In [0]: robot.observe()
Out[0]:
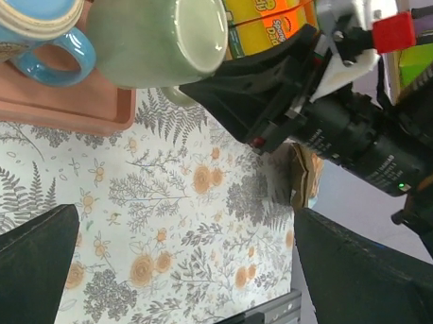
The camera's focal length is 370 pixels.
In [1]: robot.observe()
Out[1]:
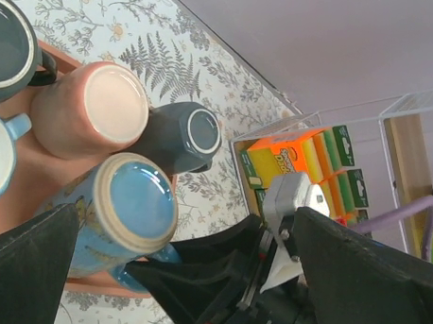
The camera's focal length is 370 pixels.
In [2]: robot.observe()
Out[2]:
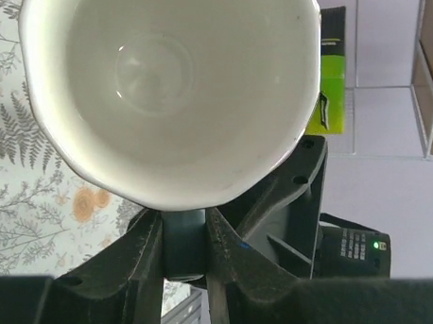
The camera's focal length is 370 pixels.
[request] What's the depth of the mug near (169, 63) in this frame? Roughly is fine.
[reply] 5 in
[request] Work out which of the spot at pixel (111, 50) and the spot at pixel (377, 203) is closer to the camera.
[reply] The spot at pixel (111, 50)
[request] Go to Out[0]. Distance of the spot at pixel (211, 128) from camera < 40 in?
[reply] Yes
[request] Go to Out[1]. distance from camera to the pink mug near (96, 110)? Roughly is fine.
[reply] 12 in
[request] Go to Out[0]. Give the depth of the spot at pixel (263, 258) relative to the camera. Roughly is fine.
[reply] 30 in
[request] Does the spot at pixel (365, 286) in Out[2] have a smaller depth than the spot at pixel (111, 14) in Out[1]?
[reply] Yes
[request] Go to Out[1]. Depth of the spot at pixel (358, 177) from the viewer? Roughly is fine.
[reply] 25 in
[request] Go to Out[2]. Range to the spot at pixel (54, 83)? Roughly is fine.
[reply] 4 in
